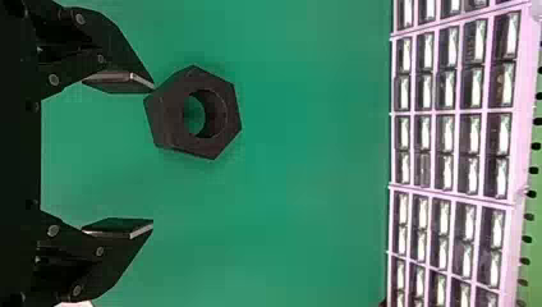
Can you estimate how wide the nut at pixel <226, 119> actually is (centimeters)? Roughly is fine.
9 centimeters

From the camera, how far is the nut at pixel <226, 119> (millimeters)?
297 millimeters

